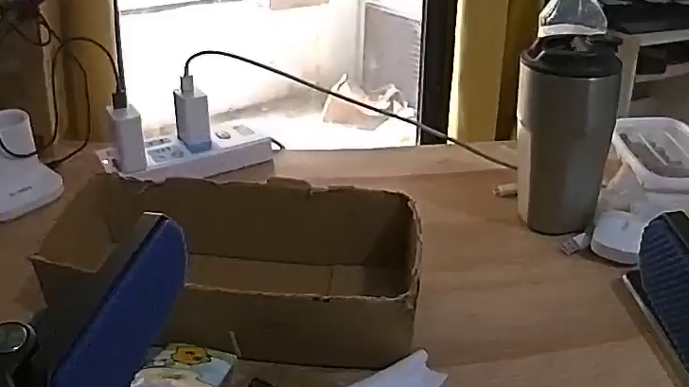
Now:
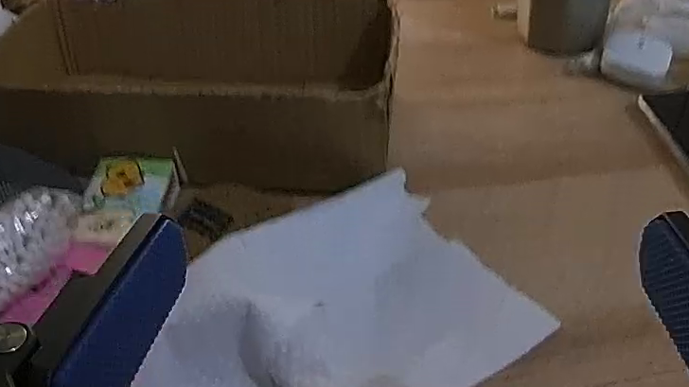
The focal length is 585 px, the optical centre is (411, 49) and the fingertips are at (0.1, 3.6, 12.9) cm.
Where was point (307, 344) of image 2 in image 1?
out of view
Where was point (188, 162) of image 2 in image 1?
[243, 342]
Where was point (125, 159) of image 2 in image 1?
[194, 345]
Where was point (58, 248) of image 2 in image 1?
out of view
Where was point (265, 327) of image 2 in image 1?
out of view
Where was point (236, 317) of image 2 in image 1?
out of view
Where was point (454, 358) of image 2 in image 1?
out of view
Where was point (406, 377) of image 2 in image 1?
out of view
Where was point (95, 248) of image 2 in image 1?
out of view
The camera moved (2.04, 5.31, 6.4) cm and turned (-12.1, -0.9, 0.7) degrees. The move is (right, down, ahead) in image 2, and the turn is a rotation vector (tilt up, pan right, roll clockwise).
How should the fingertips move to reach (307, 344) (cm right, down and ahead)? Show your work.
Same point in image 1: out of view, so can't triangulate
Depth by eye ≈ 19.0 cm
Right of the camera ≈ -3.8 cm
Down from the camera ≈ 10.7 cm
From the fingertips = (right, down, depth) - fingertips = (-3.8, 10.7, 19.0) - (0.1, 3.6, 12.9) = (-3.9, 7.1, 6.1) cm
Would the fingertips close on that exact spot? no
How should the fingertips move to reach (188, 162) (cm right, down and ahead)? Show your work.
Same point in image 1: (243, 342)
Lens distortion: too large to triangulate
Depth by eye ≈ 29.6 cm
Right of the camera ≈ -12.1 cm
Down from the camera ≈ 6.1 cm
From the fingertips = (right, down, depth) - fingertips = (-12.1, 6.1, 29.6) - (0.1, 3.6, 12.9) = (-12.2, 2.5, 16.7) cm
Would the fingertips close on that exact spot? no
